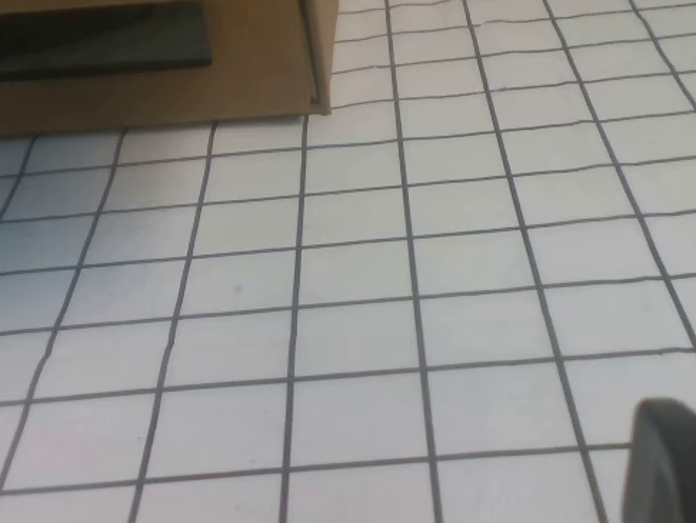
Question: Estimate the camera's range to the surface at <220, 390>.
Answer: 30.8cm

Question: Range to the box seen at <130, 47>?
Answer: 43.4cm

Question: Seen from the camera, which is farther off, the surface at <146, 77> or the surface at <199, 426>?
Answer: the surface at <146, 77>

Question: What depth would a depth sensor at the camera report for the surface at <266, 499>?
Answer: 27.0cm

